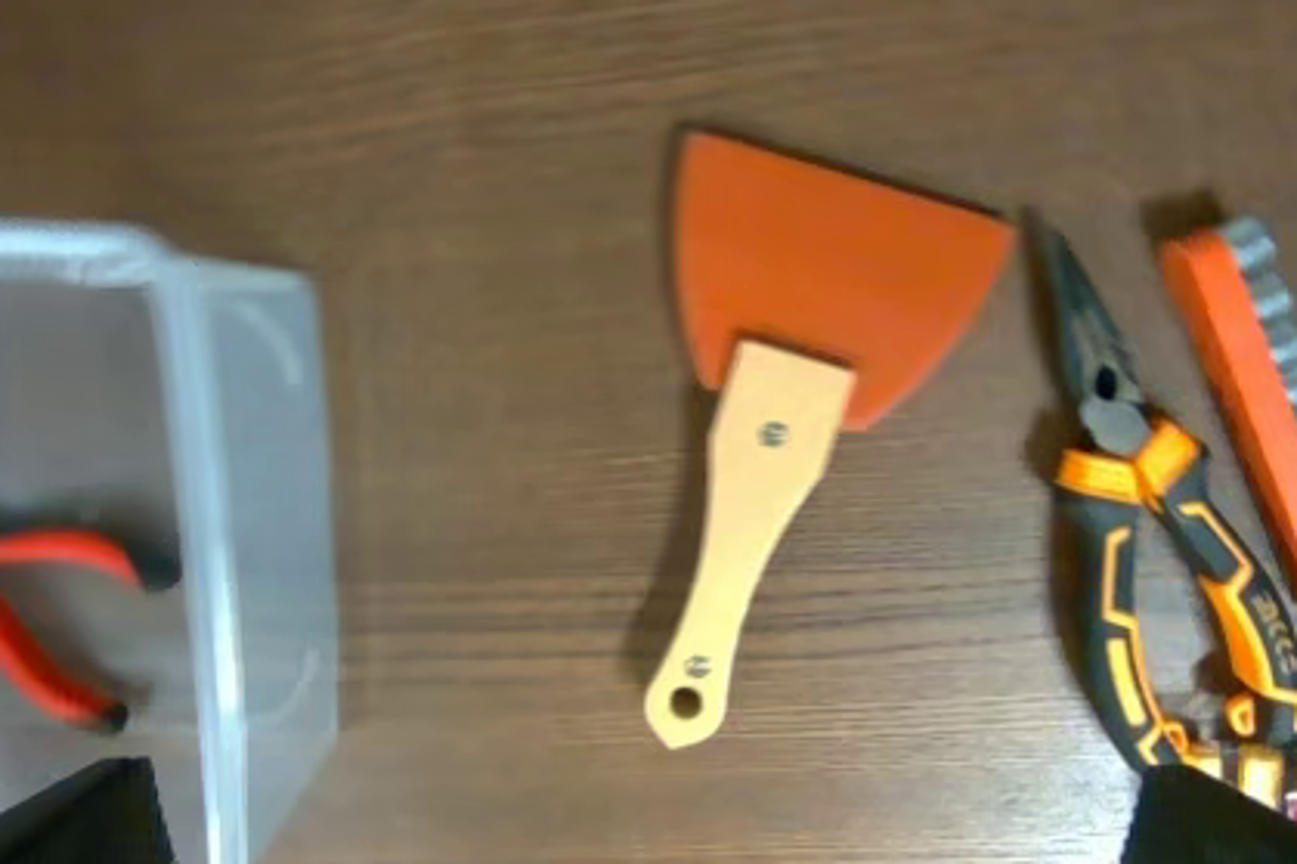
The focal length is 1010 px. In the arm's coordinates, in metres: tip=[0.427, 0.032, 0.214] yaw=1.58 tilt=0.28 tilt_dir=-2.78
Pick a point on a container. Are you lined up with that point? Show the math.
Container: at (20, 366)
Spot straight below the gripper: (708, 447)
Error right in the picture: about -0.235 m
Error up in the picture: about 0.018 m
Picture right, in the arm's axes = (cos(yaw), sin(yaw)) = (cos(1.58), sin(1.58)) = (-0.009, 1.000)
Picture up, in the arm's axes = (-sin(yaw), cos(yaw)) = (-1.000, -0.009)
Move = error right * picture right + error up * picture up = -0.235 * (-0.009, 1.000) + 0.018 * (-1.000, -0.009) = (-0.016, -0.235) m
New position = tip + move = (0.427, 0.032) + (-0.016, -0.235) = (0.411, -0.203) m
Length of the move = sqrt((-0.016)^2 + (-0.235)^2) = 0.236 m
Lined up (within 0.02 m)? 0.236 >= 0.02, so no
